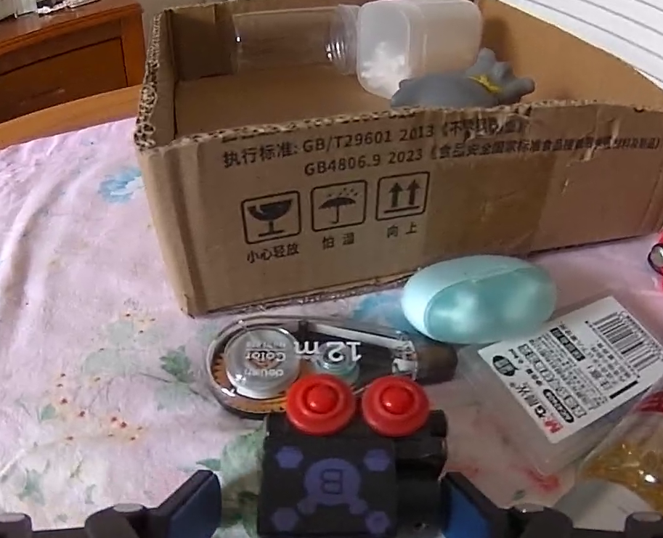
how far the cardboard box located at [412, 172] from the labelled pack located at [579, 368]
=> About 9.4 centimetres, straight-line.
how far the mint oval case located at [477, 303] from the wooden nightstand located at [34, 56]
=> About 103.0 centimetres, straight-line.
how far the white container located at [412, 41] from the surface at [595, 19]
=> About 34.2 centimetres, straight-line.
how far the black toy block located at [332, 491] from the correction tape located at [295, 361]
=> About 6.9 centimetres, straight-line.
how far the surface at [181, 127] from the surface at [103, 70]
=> About 83.8 centimetres, straight-line.
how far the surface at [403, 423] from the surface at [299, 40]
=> About 31.0 centimetres, straight-line.
